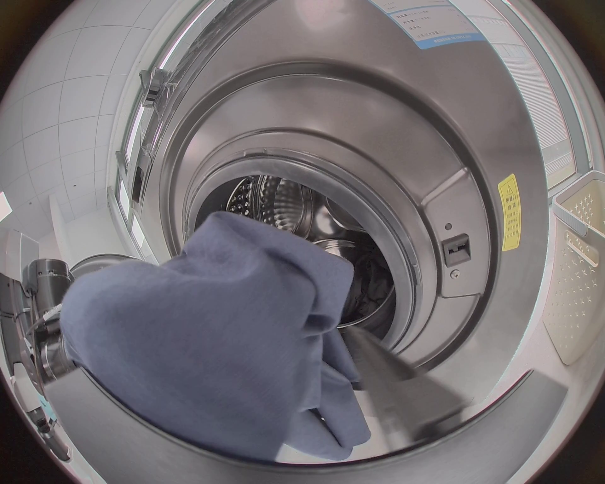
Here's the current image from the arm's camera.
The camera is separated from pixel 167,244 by 27.2 cm.
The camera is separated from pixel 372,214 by 11.3 cm.
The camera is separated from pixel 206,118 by 12.9 cm.
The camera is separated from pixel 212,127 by 13.4 cm.
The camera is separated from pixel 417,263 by 11.4 cm.
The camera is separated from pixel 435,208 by 9.6 cm.
